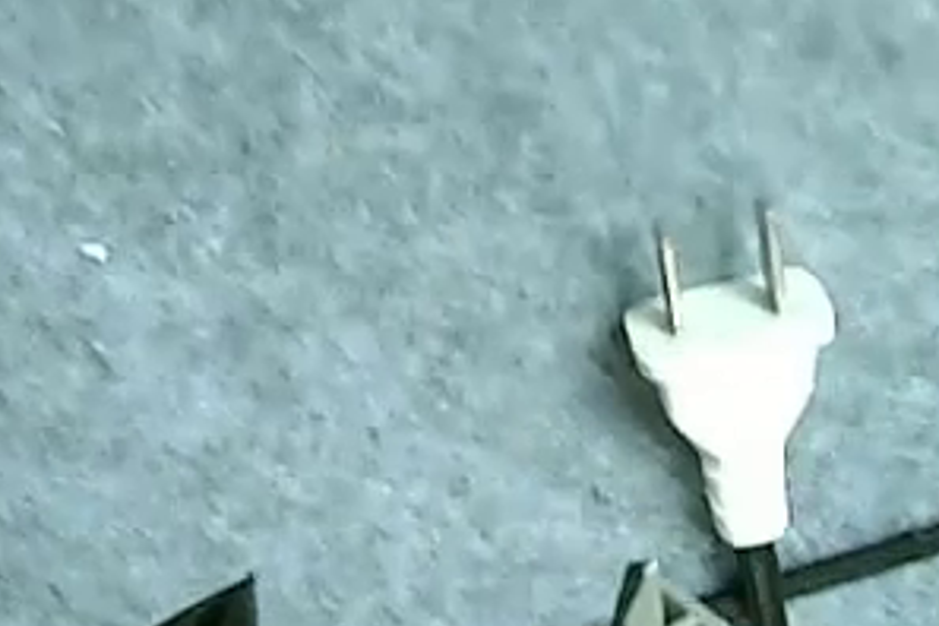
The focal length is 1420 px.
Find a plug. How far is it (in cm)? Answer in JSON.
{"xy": [725, 349], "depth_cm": 17.8}
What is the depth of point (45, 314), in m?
0.19
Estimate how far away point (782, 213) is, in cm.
17.7
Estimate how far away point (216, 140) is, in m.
0.18
